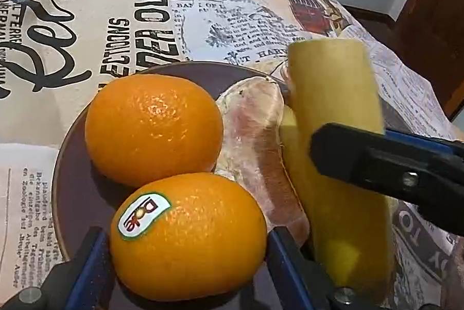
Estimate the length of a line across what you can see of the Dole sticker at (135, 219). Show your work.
True span ≈ 2.0 cm
Endpoints: (120, 234), (161, 195)
Span in the image = sqrt((161 - 120)^2 + (234 - 195)^2) = 57 px
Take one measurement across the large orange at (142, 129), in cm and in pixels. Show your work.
True span ≈ 6.1 cm
Endpoints: (85, 142), (219, 112)
Span in the image = sqrt((219 - 85)^2 + (142 - 112)^2) = 137 px
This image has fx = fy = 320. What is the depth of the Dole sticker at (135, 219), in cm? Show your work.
Distance from the camera = focal length * true span / span in the image = 320 * 2.0 / 57 = 11.2 cm
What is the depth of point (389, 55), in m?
0.347
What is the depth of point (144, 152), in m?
0.126
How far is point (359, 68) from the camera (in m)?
0.107
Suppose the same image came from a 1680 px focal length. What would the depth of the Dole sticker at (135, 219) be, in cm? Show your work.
Distance from the camera = focal length * true span / span in the image = 1680 * 2.0 / 57 = 58.9 cm
